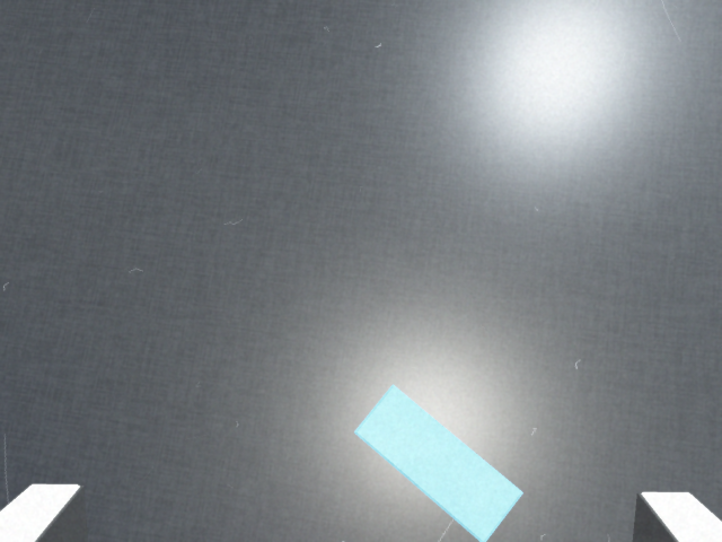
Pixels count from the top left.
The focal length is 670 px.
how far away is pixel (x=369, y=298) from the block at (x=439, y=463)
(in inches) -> I get 3.6 inches.
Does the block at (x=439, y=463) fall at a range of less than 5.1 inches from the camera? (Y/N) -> N
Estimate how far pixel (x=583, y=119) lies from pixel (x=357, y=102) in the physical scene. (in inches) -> roughly 4.9 inches
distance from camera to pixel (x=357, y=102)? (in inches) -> About 14.8 inches.
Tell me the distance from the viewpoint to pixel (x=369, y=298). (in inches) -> It's about 13.9 inches away.
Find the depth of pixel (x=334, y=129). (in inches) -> The depth is 14.8 inches.
